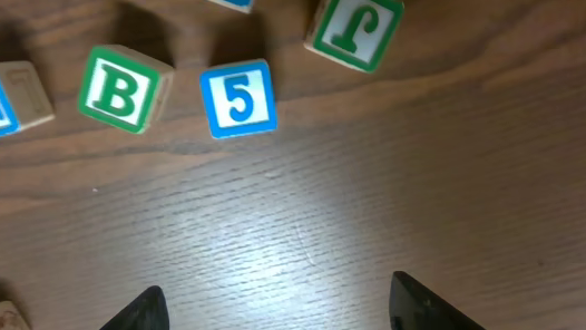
For the fingers to line up with the blue-topped block at column 237, row 85, the hand should shift 1.3 cm left.
In the camera picture, the vertical way to aim at the blue-topped block at column 237, row 85 is up.
Looking down the gripper's axis, the fingertips are behind the blue-topped block at column 237, row 85 by 8.5 cm.
